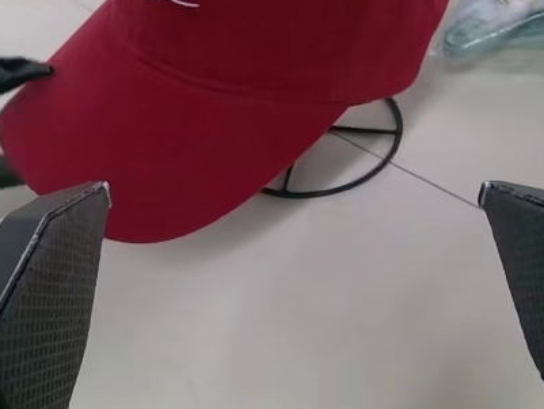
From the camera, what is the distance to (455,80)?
377mm

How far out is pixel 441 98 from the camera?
369mm

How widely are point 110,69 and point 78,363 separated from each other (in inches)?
7.52

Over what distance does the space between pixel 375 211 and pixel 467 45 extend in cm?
14.2

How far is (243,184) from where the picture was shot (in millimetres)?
250

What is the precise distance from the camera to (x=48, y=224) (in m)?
0.073

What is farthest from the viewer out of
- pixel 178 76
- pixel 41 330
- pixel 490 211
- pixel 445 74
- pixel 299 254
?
pixel 445 74

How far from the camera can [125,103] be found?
0.241m

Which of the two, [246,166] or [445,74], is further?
[445,74]

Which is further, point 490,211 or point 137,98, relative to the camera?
point 137,98

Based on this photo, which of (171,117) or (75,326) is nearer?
(75,326)

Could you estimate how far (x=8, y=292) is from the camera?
2.40 inches

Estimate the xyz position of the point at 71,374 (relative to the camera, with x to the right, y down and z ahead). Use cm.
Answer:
(-2.9, 2.5, 7.7)

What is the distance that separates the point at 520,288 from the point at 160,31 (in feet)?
0.600

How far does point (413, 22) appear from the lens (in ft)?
0.827

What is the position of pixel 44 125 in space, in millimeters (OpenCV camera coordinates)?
(-114, -39, 256)

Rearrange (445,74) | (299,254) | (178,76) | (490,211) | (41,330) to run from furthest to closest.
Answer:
1. (445,74)
2. (299,254)
3. (178,76)
4. (490,211)
5. (41,330)

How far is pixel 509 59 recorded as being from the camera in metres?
0.383

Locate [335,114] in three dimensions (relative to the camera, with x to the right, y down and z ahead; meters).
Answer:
(0.030, -0.042, 0.256)

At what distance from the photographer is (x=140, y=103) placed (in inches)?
9.42

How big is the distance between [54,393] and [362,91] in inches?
8.43

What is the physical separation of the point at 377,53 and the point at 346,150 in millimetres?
103

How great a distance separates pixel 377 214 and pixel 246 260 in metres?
0.080
